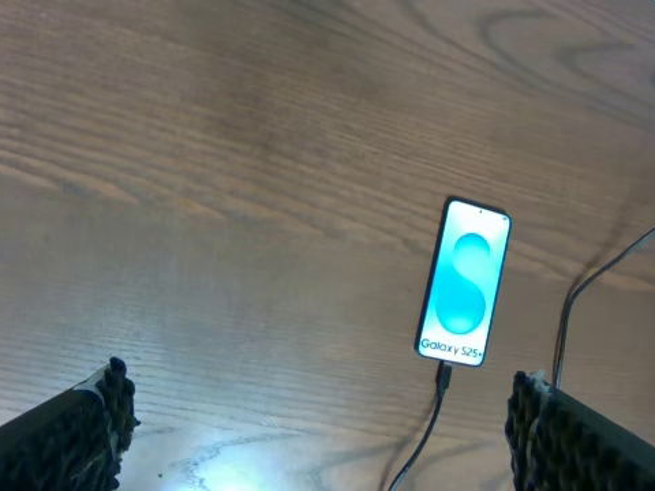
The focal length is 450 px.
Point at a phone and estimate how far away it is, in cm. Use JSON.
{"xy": [452, 336], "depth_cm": 43.8}
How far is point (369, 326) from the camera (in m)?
0.421
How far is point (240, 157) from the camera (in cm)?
39.2
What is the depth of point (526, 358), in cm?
46.7
